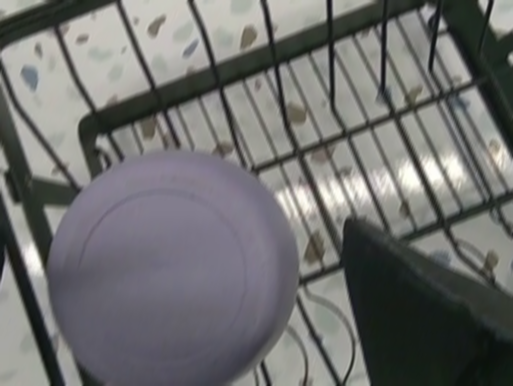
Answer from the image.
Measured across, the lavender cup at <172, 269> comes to 2.2 inches.
